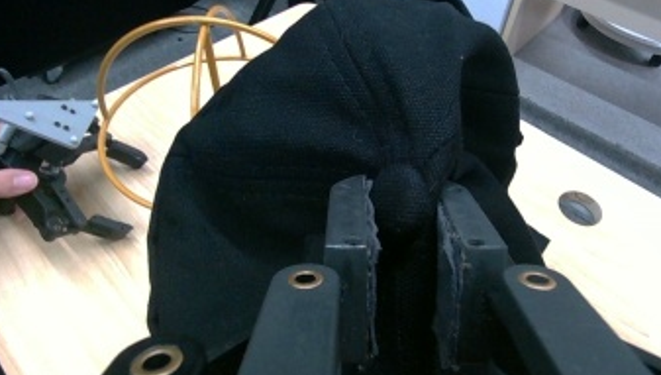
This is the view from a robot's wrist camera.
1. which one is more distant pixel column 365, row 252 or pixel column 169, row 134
Pixel column 169, row 134.
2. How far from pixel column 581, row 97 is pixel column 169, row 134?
1.517 meters.
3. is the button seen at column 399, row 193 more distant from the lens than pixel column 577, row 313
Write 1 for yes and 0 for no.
1
